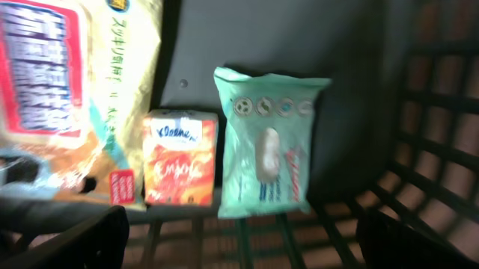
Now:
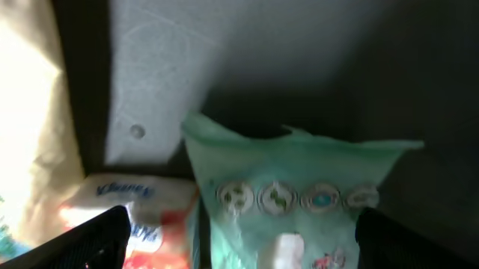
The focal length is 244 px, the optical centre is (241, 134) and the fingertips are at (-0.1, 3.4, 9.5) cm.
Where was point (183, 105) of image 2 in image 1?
[210, 69]
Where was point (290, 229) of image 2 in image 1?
[268, 125]
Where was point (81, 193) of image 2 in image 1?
[153, 114]
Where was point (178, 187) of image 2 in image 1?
[207, 113]
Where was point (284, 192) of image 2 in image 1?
[267, 102]
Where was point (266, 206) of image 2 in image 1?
[259, 110]
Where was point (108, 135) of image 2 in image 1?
[165, 87]
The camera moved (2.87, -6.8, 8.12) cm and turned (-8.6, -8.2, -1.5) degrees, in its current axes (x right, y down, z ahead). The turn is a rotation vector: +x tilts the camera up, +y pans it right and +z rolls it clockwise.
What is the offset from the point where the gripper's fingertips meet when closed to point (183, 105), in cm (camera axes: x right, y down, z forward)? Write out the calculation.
Same point in image 1: (210, 69)
Lens distortion: small
Without the rotation = (210, 69) rotated by (8.6, 8.2, 1.5) degrees = (247, 28)
Parallax in y = 28 - 105 = -77 px
Pixels from centre = 28 - 134 = -106 px
Depth = (focal length * move down - pixels from centre * move ahead) / parallax = (244 * (-6.8) - (-106) * 8.12) / (-77) = (-1659.2 - (-860.72)) / (-77) = -798.48 / (-77) = 10.4 cm
Right of the camera = (x - centre x) * depth / focal length = (183 - 241) * 10.4 / 244 = -2.5 cm
Down from the camera = (y - centre y) * depth / focal length = (105 - 134) * 10.4 / 244 = -1.2 cm
Offset = (right, down, depth) - fingertips = (-2.5, -1.2, 10.4) - (-0.1, 3.4, 9.5) = (-2.4, -4.6, 0.9) cm
Between the fingers? no
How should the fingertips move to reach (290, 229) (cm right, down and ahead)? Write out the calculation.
Same point in image 1: (268, 125)
Lens distortion: small
Without the rotation = (268, 125) rotated by (8.6, 8.2, 1.5) degrees = (306, 88)
Parallax in y = 88 - 229 = -141 px
Pixels from centre = 88 - 134 = -46 px
Depth = (focal length * move down - pixels from centre * move ahead) / parallax = (244 * (-6.8) - (-46) * 8.12) / (-141) = (-1659.2 - (-373.52)) / (-141) = -1285.68 / (-141) = 9.1 cm
Right of the camera = (x - centre x) * depth / focal length = (290 - 241) * 9.1 / 244 = 1.8 cm
Down from the camera = (y - centre y) * depth / focal length = (229 - 134) * 9.1 / 244 = 3.5 cm
Offset = (right, down, depth) - fingertips = (1.8, 3.5, 9.1) - (-0.1, 3.4, 9.5) = (1.9, 0.1, -0.4) cm
Between the fingers? yes
